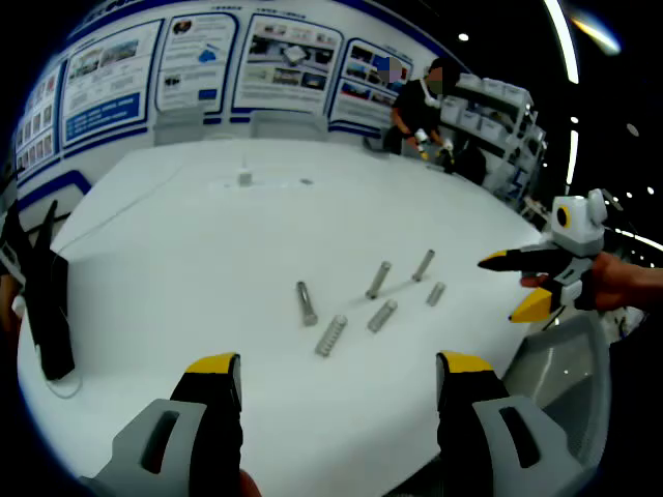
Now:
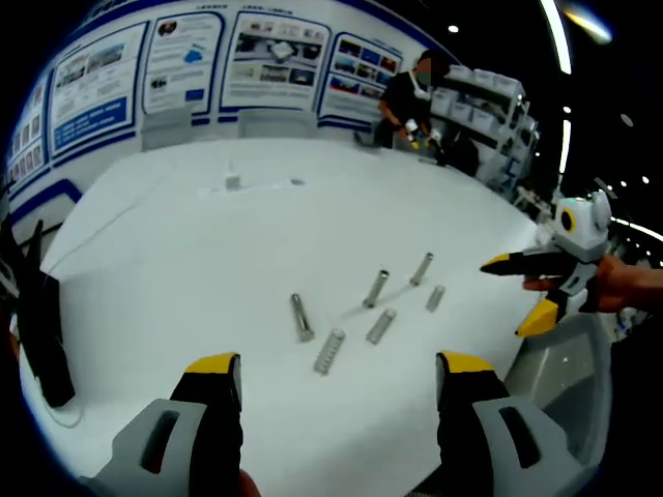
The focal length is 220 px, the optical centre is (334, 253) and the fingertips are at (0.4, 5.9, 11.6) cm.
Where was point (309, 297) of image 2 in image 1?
[313, 285]
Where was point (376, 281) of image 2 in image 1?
[378, 273]
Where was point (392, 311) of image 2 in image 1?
[393, 302]
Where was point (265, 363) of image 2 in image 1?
[268, 348]
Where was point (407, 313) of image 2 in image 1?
[408, 306]
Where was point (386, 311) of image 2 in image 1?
[388, 302]
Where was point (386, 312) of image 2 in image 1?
[388, 303]
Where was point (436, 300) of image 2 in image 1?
[437, 296]
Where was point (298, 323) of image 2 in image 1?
[303, 308]
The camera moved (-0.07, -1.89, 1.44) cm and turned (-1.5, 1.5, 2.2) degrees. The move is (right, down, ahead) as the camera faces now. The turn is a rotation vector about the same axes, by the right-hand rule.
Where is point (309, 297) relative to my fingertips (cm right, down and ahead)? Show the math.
In image 1: (313, 285)
Lens distortion: small
Corrected for the turn = (313, 285) rotated by (1.5, -1.5, -2.2) degrees = (308, 280)
Disparity in y = 280 − 297 = -17 px
Pixels from centre = 280 − 253 = 27 px
Depth = (focal length × move down − pixels from centre × move ahead) / disparity = (220 × (-1.89) − 27 × 1.44) / (-17) = (-415.8 − 38.88) / (-17) = -454.68 / (-17) = 26.7 cm
Right of the camera ≈ -3.2 cm
Down from the camera ≈ 5.5 cm
Offset = (right, down, depth) − fingertips = (-3.2, 5.5, 26.7) − (0.4, 5.9, 11.6) = (-3.6, -0.4, 15.1) cm
Would closing now pinch that exact spot? no
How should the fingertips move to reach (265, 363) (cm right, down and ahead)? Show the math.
In image 1: (268, 348)
Lens distortion: too large to triangulate
Estimated depth ≈ 19.3 cm
Right of the camera ≈ -6.9 cm
Down from the camera ≈ 11.1 cm
Offset = (right, down, depth) − fingertips = (-6.9, 11.1, 19.3) − (0.4, 5.9, 11.6) = (-7.3, 5.2, 7.7) cm
Would closing now pinch that exact spot? no
